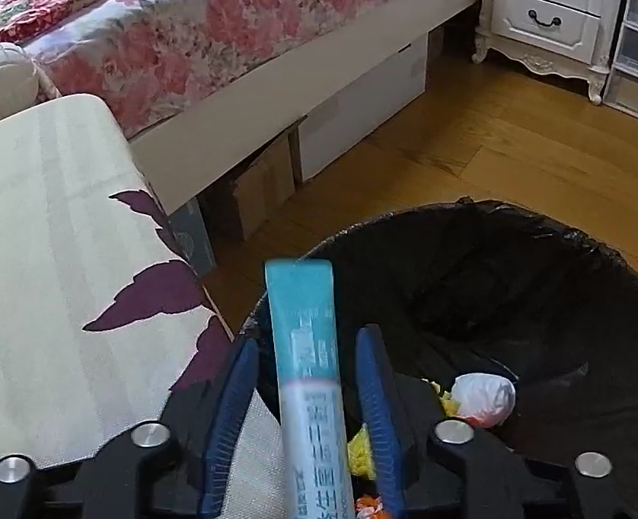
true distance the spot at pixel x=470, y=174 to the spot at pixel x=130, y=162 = 44.0 inches
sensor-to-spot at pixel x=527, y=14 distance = 55.2 inches
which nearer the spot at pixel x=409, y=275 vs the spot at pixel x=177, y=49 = The spot at pixel x=409, y=275
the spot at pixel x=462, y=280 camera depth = 12.9 inches
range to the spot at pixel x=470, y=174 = 47.9 inches
